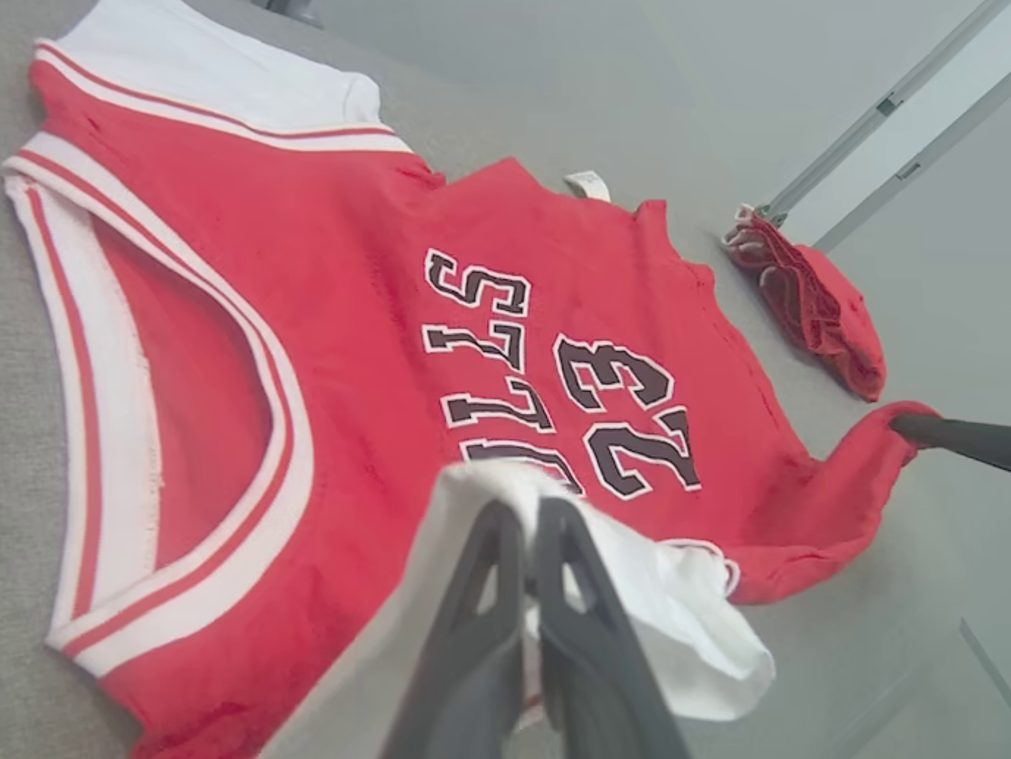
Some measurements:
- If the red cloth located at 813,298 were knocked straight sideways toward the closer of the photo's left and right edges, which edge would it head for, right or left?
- right
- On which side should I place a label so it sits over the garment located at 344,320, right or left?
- left
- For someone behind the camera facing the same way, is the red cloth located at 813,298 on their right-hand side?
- yes
